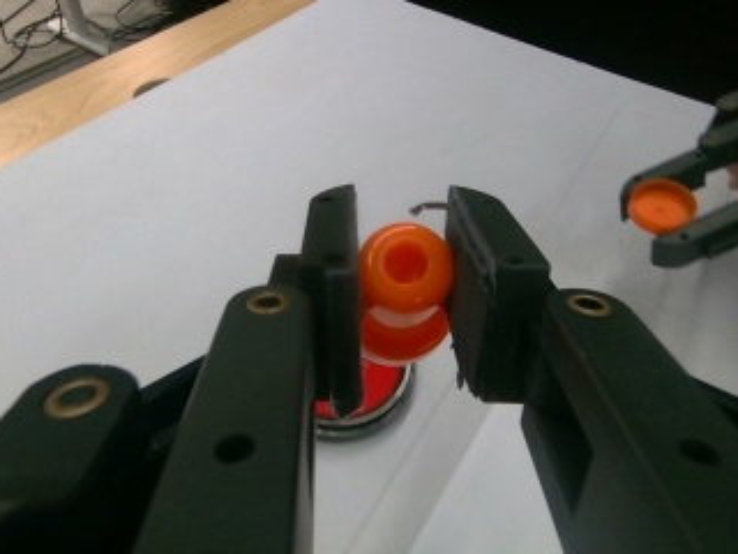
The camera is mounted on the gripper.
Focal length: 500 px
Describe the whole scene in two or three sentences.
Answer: A dark two-jawed gripper holds a small, rounded orange object with a hollow in its top above a white surface. Below it is a round red item with a dark and silvery rim, and at the right another dark gripper holds a round orange piece. A strip of light wood and some cables are visible at the upper left.
From the camera, how far is the point seen at (404, 289)?
Answer: 101 mm
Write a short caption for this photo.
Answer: Two grippers holding orange pieces
Compare the depth of the spot at (503, 331) and the spot at (356, 430). Which is farther?
Answer: the spot at (356, 430)
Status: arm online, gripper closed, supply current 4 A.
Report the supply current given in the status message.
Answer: The supply current is 4 A.
Where along the depth axis is the spot at (543, 280), counting from the camera?
Answer: 80 mm
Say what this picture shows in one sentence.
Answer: A close-up view of a dark gripper holding a small orange object over a white surface, with a second gripper holding an orange disc-like piece at the right.
